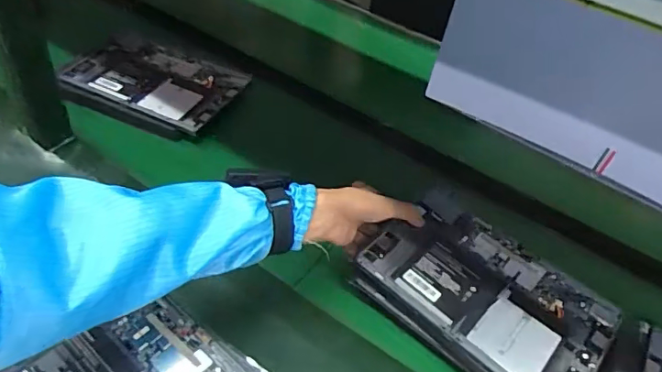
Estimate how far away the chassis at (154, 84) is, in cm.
84.3
